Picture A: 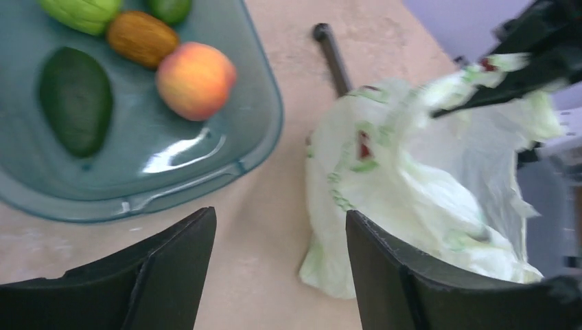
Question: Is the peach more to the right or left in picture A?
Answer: left

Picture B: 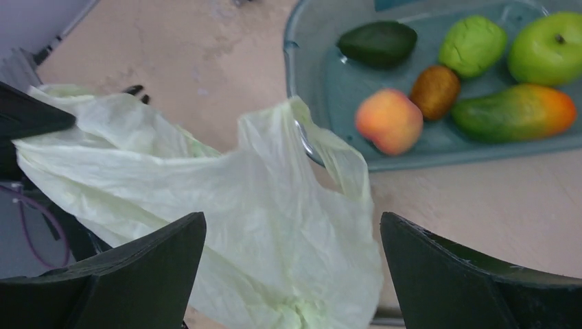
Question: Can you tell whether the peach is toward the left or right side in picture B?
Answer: right

